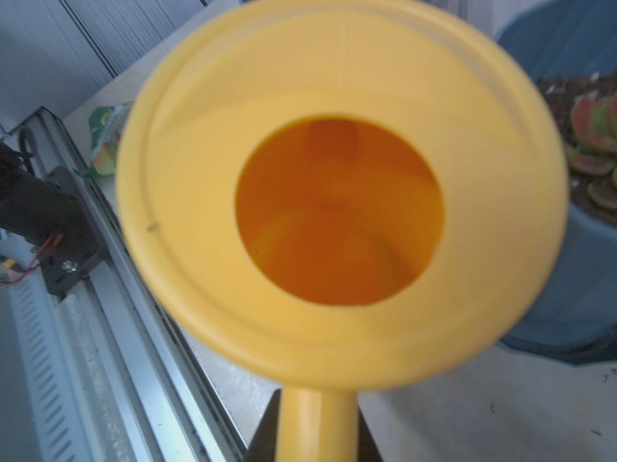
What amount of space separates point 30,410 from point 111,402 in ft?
0.288

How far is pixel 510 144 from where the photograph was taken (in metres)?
0.052

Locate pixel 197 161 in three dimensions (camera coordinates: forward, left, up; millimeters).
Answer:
(53, 22, 13)

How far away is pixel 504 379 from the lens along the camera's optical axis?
16.1cm

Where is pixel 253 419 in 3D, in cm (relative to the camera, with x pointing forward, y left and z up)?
(18.9, 4.1, -13.3)

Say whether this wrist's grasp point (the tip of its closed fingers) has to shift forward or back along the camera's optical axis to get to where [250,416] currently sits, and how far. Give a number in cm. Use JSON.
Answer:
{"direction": "forward", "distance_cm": 9.9}

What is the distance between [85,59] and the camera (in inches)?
19.41

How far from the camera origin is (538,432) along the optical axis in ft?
0.479

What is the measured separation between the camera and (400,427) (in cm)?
16.4

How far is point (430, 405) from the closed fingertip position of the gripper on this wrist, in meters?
0.119

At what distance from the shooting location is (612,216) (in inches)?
3.99

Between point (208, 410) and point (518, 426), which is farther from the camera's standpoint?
point (208, 410)

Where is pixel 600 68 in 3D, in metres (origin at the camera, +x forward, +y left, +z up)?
(0.134, -0.148, 0.077)

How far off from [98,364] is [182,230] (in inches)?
10.83

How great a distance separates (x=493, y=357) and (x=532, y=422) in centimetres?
3.7

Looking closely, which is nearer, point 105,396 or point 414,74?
point 414,74

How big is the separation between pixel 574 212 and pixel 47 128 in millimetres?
648

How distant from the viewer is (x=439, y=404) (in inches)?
6.45

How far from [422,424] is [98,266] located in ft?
1.125

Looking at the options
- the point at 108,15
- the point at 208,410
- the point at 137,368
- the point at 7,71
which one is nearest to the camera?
the point at 208,410

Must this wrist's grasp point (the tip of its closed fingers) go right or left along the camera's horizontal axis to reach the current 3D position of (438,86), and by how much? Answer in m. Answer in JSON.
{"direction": "right", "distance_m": 0.025}

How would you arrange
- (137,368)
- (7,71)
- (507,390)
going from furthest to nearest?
(7,71)
(137,368)
(507,390)

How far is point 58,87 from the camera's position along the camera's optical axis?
0.482 m

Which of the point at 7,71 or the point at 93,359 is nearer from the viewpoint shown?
the point at 93,359

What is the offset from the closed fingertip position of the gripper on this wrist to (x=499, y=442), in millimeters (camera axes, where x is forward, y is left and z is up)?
(56, -114, -64)

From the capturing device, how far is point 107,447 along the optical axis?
20.1 cm

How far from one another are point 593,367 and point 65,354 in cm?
42.3
